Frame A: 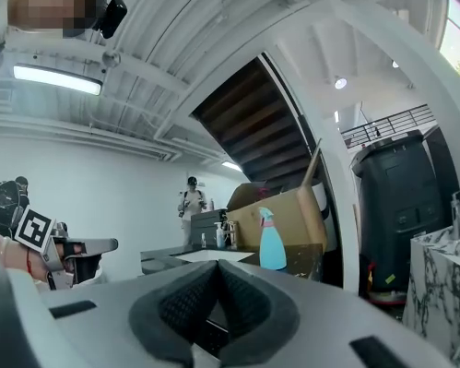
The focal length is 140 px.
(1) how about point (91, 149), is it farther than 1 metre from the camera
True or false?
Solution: true
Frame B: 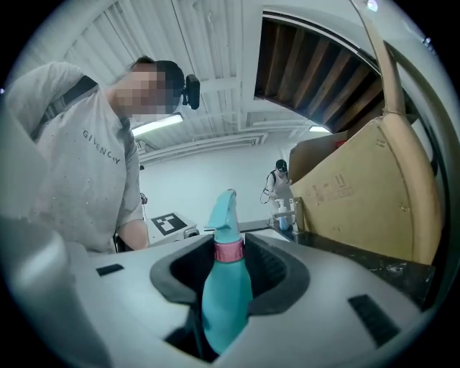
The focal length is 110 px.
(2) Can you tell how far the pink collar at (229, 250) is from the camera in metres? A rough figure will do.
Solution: 0.1 metres
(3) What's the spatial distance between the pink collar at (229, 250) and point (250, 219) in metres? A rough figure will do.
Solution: 2.5 metres
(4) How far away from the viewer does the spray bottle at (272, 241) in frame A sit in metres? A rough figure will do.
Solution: 0.4 metres
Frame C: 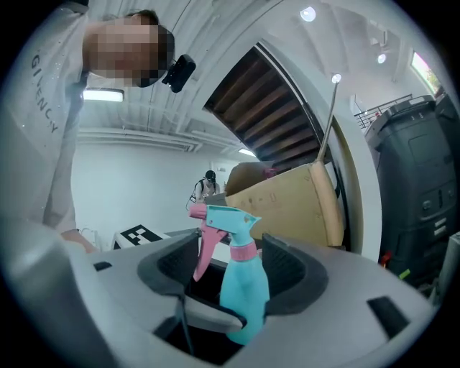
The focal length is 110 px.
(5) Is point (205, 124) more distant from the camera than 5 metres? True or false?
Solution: false
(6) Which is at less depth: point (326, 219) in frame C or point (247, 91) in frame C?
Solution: point (326, 219) in frame C
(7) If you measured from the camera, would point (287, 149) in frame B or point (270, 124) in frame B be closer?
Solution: point (270, 124) in frame B
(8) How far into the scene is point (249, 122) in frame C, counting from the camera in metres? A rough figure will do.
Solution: 1.8 metres
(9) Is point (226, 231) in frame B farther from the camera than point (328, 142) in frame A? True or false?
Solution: false
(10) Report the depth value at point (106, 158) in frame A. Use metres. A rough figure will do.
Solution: 2.0 metres
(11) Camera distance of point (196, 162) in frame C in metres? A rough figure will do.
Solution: 2.9 metres
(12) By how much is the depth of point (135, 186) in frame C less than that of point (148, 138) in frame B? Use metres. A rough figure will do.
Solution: 0.5 metres
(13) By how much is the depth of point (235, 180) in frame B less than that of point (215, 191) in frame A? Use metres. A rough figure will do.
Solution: 1.2 metres
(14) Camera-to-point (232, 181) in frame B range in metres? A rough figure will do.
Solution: 2.7 metres
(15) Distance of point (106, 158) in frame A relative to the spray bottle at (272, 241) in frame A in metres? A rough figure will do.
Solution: 2.9 metres
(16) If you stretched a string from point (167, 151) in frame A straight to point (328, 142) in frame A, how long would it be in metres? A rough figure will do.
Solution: 2.7 metres
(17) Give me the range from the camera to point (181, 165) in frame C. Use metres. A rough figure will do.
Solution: 2.6 metres
